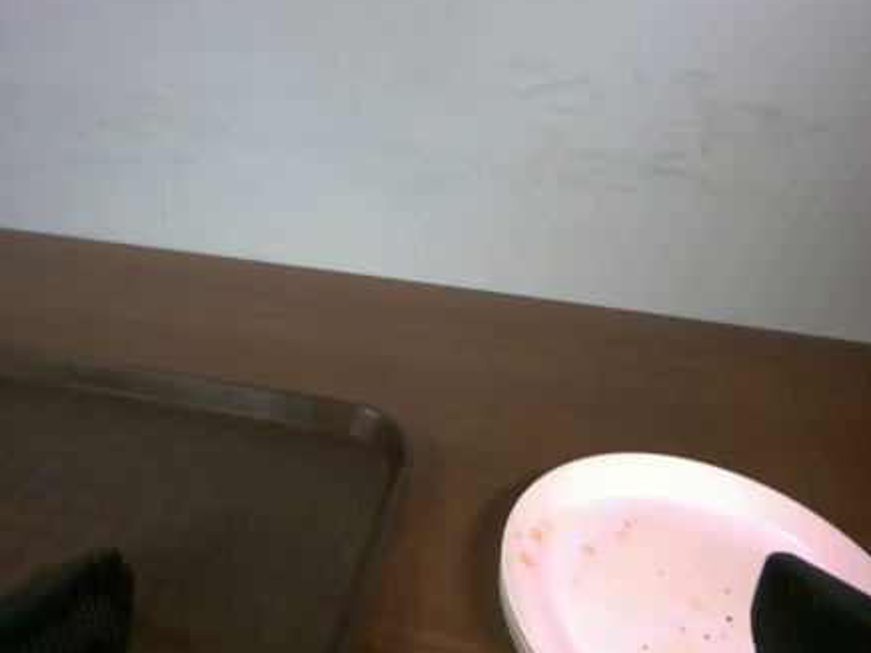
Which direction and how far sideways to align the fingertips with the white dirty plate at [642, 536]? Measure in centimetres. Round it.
Right: 11 centimetres
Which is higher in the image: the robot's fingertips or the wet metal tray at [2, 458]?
The wet metal tray at [2, 458]
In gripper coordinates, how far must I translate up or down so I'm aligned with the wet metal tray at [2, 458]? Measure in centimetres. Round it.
Down: 14 centimetres
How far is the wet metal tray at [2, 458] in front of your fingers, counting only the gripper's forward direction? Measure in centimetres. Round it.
~23 centimetres
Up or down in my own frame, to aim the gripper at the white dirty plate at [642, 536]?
Down
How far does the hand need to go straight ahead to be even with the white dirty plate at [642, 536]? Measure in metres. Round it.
~0.20 metres
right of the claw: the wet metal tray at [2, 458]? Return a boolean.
False
